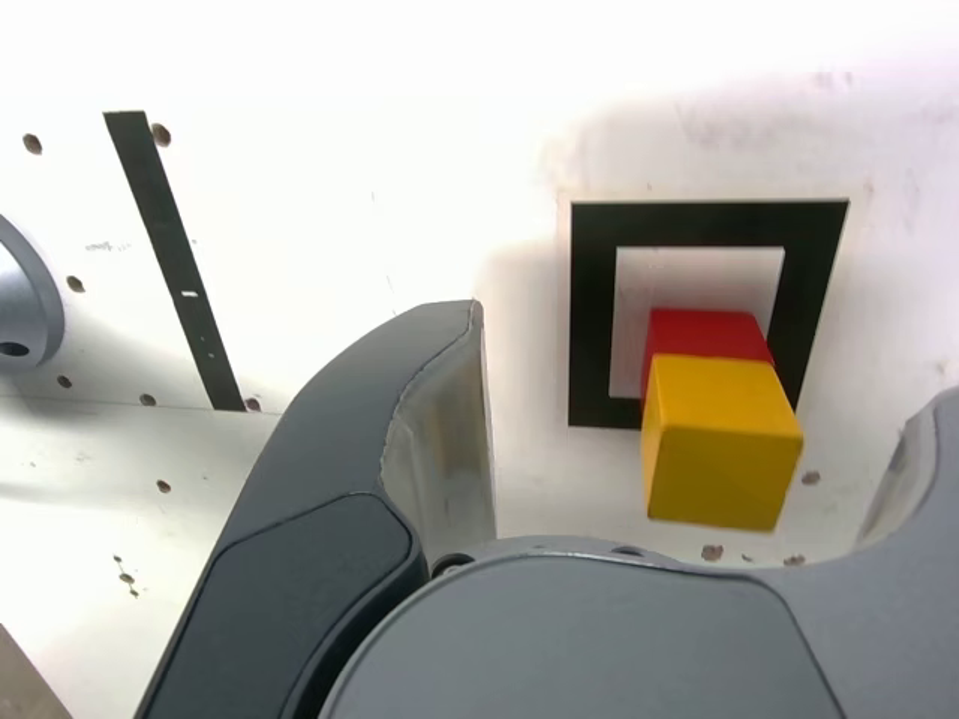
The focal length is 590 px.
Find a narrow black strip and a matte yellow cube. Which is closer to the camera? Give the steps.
Narrow black strip: pixel (128, 128), depth ≈ 24.0 cm
Matte yellow cube: pixel (721, 441), depth ≈ 17.2 cm
Comparison: 17.2 < 24.0
Closer to the camera: matte yellow cube
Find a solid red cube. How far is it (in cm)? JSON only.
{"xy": [697, 333], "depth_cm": 21.9}
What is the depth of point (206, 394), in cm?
30.9
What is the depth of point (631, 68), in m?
0.196
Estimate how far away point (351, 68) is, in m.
0.213
